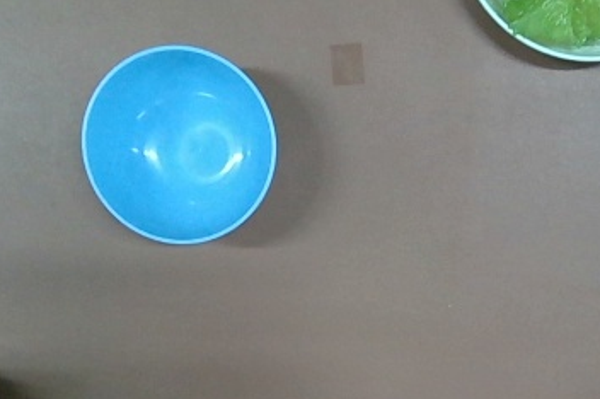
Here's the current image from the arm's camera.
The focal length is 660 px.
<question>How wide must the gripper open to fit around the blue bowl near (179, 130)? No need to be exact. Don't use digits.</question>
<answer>Thirteen centimetres.</answer>
